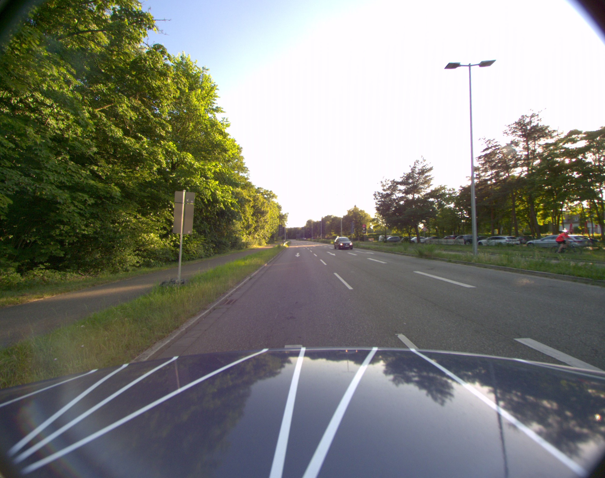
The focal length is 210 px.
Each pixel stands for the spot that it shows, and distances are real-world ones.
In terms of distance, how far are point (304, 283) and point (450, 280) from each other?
5.24m

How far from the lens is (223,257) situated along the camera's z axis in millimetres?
18231

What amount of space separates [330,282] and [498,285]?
5274 mm

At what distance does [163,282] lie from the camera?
818 cm

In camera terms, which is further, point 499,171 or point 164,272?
point 499,171

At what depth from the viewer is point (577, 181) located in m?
26.7

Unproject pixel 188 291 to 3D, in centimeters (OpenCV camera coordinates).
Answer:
(-334, 145, 616)

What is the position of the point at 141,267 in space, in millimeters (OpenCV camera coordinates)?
(-8041, 1300, 10517)

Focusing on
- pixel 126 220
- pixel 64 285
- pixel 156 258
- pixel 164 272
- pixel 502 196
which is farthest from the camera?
pixel 502 196

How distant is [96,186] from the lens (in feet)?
26.7

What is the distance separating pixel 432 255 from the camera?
13.2m

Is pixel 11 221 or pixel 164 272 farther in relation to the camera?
pixel 164 272

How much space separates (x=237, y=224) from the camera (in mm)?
24675

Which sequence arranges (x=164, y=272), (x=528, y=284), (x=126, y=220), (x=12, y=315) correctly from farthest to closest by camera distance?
(x=164, y=272) → (x=126, y=220) → (x=528, y=284) → (x=12, y=315)

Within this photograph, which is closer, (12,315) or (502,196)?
(12,315)

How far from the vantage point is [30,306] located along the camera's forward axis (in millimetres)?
5087

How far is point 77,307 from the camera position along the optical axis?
512 cm

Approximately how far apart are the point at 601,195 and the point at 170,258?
165 feet

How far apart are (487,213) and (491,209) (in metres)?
4.72

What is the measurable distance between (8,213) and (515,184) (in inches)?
2058

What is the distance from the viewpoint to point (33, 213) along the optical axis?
6.97 meters

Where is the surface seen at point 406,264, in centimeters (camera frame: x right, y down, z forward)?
(570, 129, 1175)

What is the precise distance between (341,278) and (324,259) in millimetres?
7421
